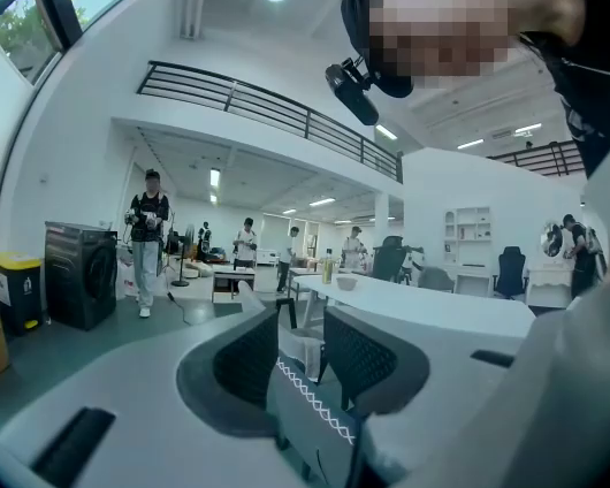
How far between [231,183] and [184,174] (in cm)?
134.1

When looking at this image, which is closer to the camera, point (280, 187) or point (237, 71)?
point (237, 71)

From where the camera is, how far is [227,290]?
233.7 centimetres

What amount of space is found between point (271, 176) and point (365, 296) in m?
3.707

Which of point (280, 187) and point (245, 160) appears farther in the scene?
point (280, 187)

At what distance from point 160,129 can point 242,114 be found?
1.286 metres

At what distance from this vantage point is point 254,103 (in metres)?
2.249

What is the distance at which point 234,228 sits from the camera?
608.7cm

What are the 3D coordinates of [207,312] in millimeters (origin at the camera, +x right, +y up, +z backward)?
(-1151, -846, -1874)

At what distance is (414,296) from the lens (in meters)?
0.801

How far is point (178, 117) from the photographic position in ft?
5.422

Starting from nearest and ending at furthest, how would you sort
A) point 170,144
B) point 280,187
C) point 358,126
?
point 170,144 → point 358,126 → point 280,187

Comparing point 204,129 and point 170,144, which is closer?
point 204,129

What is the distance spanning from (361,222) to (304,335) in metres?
6.130

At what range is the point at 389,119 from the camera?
4018mm

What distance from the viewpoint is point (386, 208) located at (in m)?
3.713

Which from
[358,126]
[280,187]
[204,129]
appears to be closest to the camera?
[204,129]

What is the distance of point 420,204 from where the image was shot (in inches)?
141.34

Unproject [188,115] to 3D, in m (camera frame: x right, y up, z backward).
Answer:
(-1.599, 1.726, -1.707)

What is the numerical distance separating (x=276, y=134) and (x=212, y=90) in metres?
1.320

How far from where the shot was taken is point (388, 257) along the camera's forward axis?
2.000 metres

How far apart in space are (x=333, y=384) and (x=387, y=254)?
66.76 inches

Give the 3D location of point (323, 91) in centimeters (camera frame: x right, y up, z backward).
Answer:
(45.6, 332.5, -297.8)
